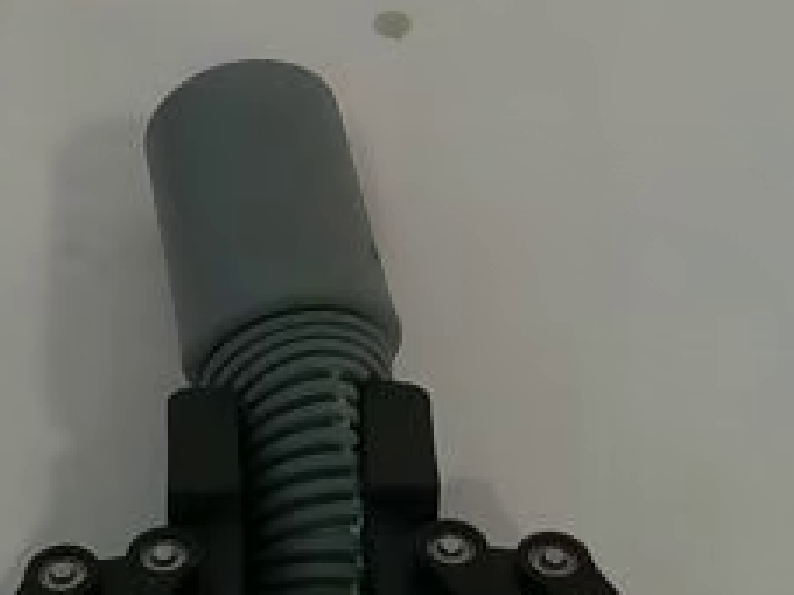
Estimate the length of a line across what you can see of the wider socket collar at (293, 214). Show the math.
Actual size ≈ 2.7 cm
Endpoints: (164, 240), (366, 201)
Size in the image = √((366 − 164)² + (240 − 201)²) = 206 px
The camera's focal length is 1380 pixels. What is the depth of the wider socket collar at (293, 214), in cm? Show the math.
Distance from the camera = focal length × actual size / size in the image = 1380 × 2.7 / 206 = 18.1 cm
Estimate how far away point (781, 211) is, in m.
0.182
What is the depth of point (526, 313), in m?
0.176
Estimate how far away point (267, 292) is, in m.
0.169
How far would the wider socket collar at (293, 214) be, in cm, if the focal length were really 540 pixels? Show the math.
Distance from the camera = focal length × actual size / size in the image = 540 × 2.7 / 206 = 7.1 cm
